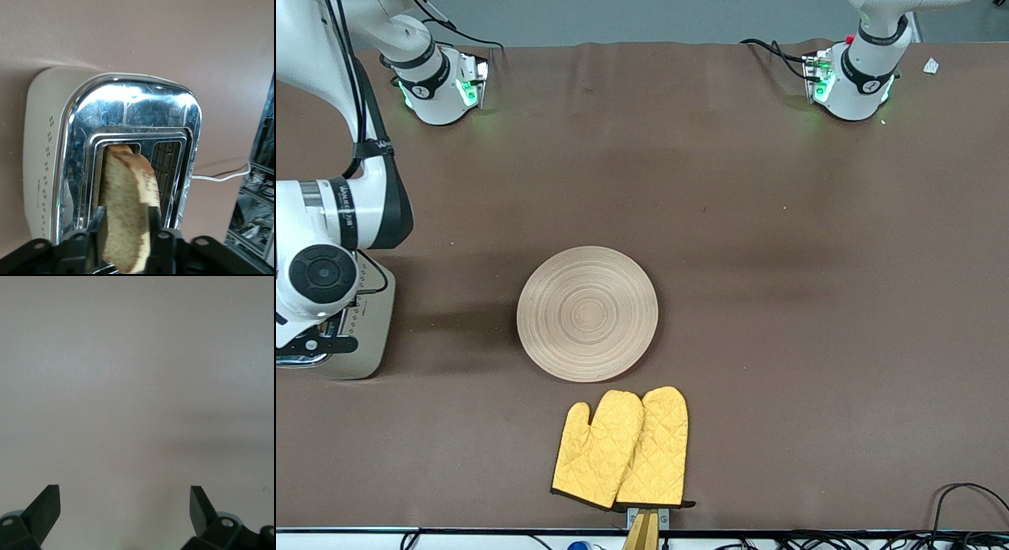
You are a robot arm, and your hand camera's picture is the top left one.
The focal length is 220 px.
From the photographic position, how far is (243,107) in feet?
1.956

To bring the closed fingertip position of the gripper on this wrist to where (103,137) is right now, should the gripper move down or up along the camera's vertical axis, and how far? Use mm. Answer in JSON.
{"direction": "up", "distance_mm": 60}

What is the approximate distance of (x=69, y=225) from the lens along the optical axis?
180 mm

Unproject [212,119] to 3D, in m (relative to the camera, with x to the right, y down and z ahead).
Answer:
(0.184, -0.042, 0.535)

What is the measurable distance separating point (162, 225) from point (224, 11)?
1.584ft

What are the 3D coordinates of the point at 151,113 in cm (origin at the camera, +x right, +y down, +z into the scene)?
(1.2, -2.0, 19.2)

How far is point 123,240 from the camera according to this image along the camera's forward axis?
0.601 feet

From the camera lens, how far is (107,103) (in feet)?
0.550

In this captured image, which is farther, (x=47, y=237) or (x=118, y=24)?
(x=118, y=24)

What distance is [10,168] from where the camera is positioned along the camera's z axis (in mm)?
309

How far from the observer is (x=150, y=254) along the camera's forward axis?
0.313 feet

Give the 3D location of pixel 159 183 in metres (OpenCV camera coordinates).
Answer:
(0.026, 0.054, 0.256)

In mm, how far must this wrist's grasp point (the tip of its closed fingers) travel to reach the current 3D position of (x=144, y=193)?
22

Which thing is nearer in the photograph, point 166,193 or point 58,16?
point 166,193

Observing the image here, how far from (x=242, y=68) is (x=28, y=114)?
0.502 metres

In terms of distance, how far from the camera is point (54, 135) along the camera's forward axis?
171mm

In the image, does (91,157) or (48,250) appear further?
(91,157)

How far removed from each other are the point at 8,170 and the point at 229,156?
1.785ft

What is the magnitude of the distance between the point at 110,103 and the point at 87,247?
0.100 meters

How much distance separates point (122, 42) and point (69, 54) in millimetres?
89

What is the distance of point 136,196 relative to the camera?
0.168 metres

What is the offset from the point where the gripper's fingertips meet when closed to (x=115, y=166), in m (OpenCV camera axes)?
(-0.010, -0.037, 0.015)

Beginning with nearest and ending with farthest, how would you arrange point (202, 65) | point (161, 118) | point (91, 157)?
1. point (91, 157)
2. point (161, 118)
3. point (202, 65)

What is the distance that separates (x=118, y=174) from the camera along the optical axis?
0.177 meters

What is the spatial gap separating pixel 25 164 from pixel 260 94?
0.626 metres

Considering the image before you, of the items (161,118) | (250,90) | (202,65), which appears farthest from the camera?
(250,90)

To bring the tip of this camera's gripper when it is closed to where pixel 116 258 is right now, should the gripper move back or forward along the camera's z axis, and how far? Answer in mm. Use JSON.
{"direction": "forward", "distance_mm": 24}
